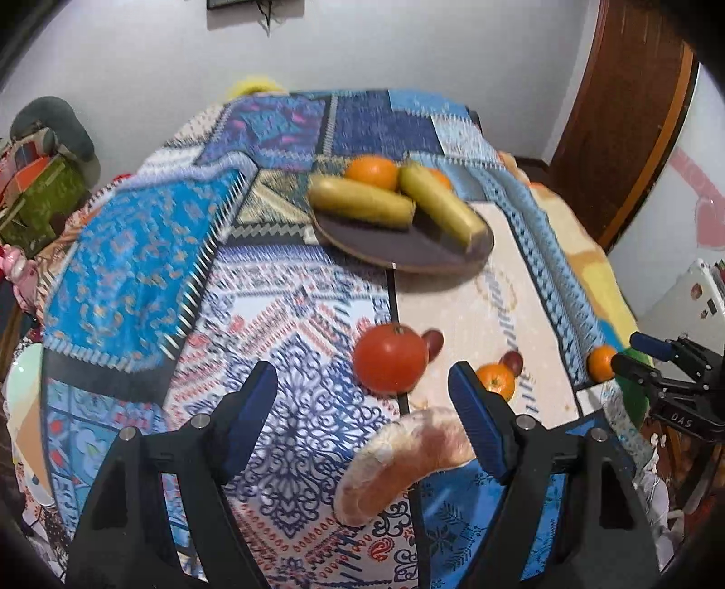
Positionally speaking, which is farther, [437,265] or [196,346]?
[437,265]

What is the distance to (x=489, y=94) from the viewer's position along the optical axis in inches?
48.62

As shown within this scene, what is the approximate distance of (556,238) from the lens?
0.32m

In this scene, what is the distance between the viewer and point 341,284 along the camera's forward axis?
243 millimetres

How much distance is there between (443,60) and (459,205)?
1.40 m

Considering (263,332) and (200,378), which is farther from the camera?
(263,332)

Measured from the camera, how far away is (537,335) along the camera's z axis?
22.8 cm

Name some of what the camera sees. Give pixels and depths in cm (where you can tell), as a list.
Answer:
- white appliance [689,295]
- red tomato [390,363]: 16.4 cm
- wooden door [625,136]
- dark round plate [408,252]: 26.2 cm
- pale wrapped banana-shaped fruit [399,458]: 14.1 cm

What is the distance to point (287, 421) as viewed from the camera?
170 millimetres

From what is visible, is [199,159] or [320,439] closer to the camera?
[320,439]

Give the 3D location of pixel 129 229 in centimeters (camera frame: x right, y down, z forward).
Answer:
(-25.5, -6.8, 21.9)

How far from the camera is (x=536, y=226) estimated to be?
0.33m

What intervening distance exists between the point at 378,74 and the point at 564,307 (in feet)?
4.40

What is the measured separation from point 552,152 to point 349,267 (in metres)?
2.33

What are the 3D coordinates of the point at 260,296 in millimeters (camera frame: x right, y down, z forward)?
(-87, 4, 225)

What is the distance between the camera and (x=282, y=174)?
348 millimetres

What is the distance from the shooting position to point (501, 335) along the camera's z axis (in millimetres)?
223

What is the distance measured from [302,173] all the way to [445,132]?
31.2 centimetres
